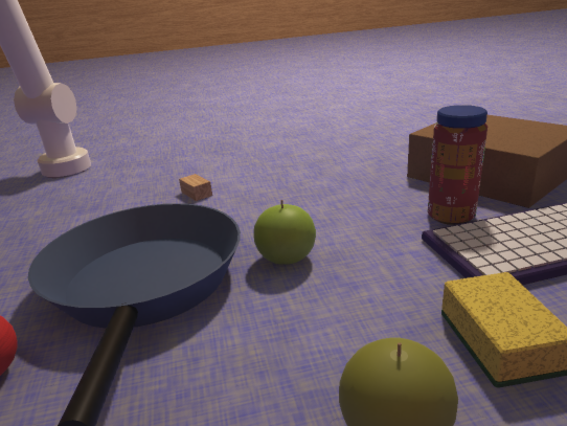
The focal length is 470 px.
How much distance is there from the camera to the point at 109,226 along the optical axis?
25.08 inches

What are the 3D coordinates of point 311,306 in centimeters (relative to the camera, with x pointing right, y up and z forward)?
(2.9, -9.9, 49.3)

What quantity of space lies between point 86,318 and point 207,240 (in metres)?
0.20

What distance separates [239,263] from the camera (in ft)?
1.92

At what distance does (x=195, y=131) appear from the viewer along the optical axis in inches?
46.05

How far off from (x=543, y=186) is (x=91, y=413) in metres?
0.64

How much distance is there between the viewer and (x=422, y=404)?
0.29 metres

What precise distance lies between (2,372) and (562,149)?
74.5 cm

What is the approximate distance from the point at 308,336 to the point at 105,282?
10.49 inches

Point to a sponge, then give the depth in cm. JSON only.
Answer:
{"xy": [507, 330], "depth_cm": 37.8}

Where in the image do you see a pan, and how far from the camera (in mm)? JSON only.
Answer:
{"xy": [126, 274], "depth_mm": 573}

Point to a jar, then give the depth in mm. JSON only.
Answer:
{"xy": [456, 163], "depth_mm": 590}

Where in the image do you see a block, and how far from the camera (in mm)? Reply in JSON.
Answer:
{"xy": [196, 187], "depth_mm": 766}

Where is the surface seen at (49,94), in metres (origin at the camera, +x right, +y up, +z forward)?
(-0.426, 0.214, 0.874)

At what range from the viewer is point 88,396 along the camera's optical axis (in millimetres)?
308

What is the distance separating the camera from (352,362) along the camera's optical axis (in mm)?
325

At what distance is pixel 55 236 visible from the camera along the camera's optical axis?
2.286 ft

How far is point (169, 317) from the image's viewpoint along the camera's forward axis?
491 millimetres
